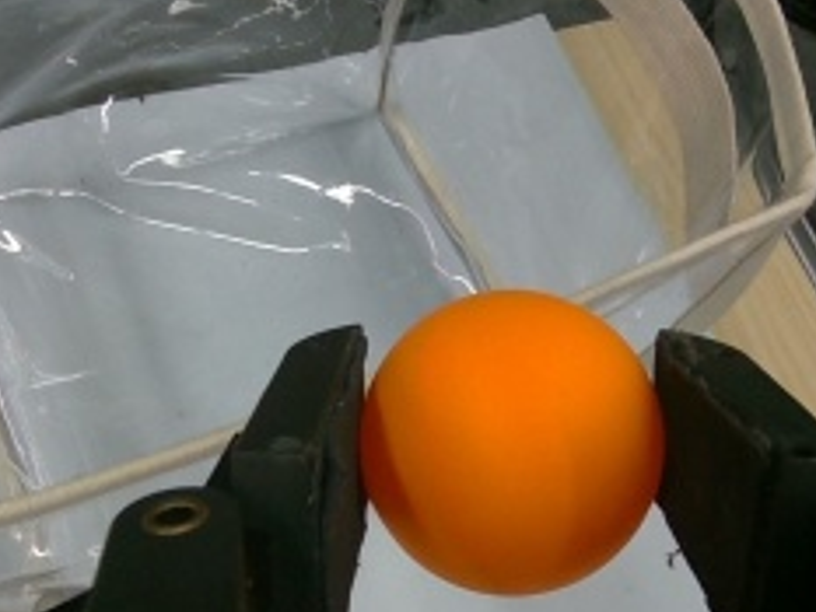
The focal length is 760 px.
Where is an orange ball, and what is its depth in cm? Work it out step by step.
Location: (513, 428)
Endpoints: (362, 442), (663, 442)
Span in the image = 663 - 362 = 301 px
Real span ≈ 3.5 cm
Distance = focal length × real span / span in the image = 760 × 3.5 / 301 = 8.8 cm
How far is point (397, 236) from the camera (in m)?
0.40
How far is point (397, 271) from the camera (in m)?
0.39
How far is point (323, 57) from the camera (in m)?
0.42
